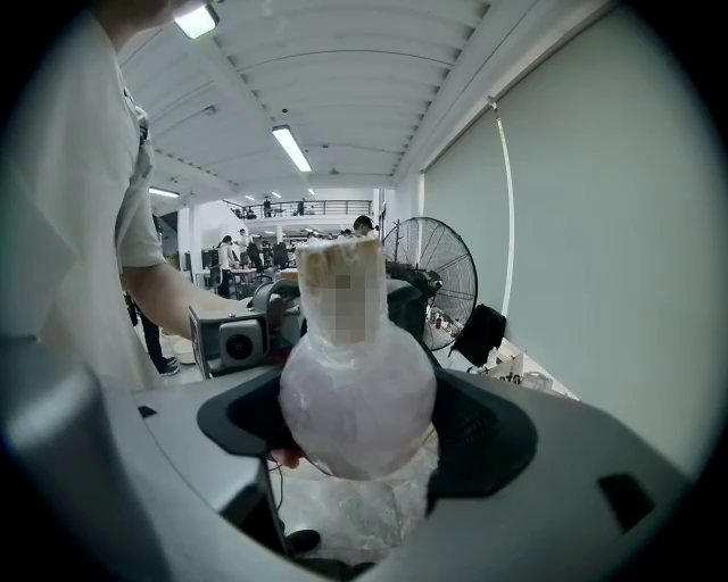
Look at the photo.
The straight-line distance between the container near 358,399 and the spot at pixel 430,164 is 313cm.
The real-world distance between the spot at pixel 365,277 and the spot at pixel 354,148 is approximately 340cm.
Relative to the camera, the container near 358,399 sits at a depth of 6cm.
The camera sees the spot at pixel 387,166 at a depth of 316cm.
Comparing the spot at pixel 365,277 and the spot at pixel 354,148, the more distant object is the spot at pixel 354,148.
